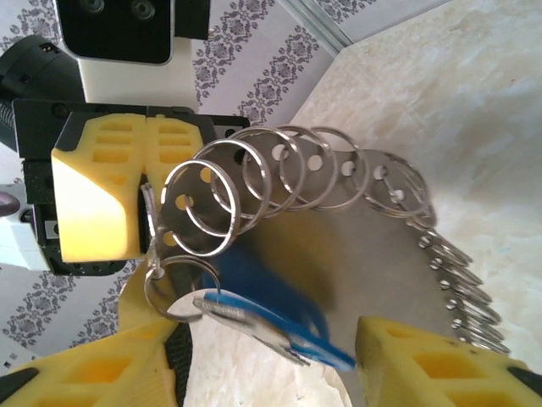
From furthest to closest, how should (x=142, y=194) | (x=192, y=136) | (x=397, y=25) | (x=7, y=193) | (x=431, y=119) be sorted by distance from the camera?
(x=397, y=25) → (x=431, y=119) → (x=7, y=193) → (x=192, y=136) → (x=142, y=194)

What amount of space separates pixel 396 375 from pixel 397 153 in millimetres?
309

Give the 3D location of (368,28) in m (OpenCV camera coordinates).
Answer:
(0.192, -0.351, 0.651)

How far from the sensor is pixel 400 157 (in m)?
0.332

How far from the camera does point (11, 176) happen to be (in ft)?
2.083

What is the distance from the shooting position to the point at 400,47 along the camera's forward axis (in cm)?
48.3

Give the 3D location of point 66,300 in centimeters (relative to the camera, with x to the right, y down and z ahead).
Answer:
(-44.4, 20.3, 71.5)

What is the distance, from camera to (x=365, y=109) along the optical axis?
459mm

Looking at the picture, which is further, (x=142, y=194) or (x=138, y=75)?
(x=138, y=75)

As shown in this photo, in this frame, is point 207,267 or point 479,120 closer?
point 207,267

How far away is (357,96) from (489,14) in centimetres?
19.1

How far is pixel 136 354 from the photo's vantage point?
0.069 m

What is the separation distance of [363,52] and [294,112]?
0.216 meters

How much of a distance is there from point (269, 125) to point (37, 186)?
64.8cm

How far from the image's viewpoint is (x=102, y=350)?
7.1cm

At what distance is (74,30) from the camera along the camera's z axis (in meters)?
0.127

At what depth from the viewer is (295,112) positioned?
0.769m

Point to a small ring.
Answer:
(174, 288)
